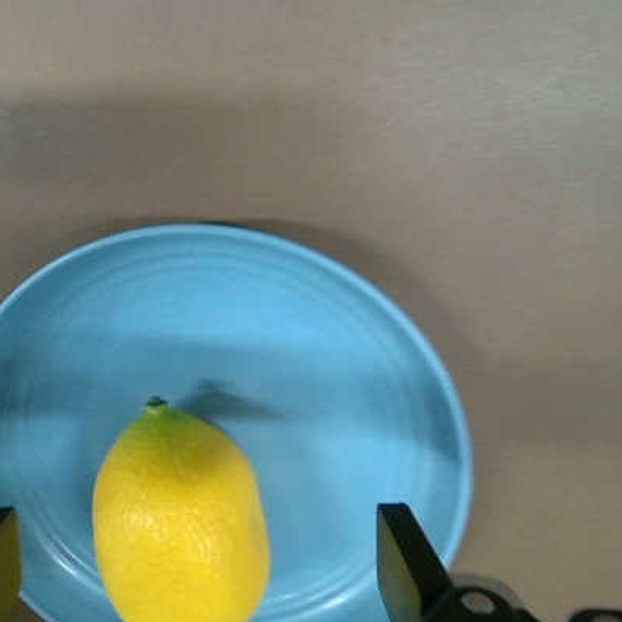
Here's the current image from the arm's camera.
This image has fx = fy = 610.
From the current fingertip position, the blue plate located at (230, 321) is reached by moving 0.3in right, 1.6in up and 2.8in forward.
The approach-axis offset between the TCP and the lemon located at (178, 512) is 1.2in.
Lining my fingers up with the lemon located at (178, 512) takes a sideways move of 0.3in left.
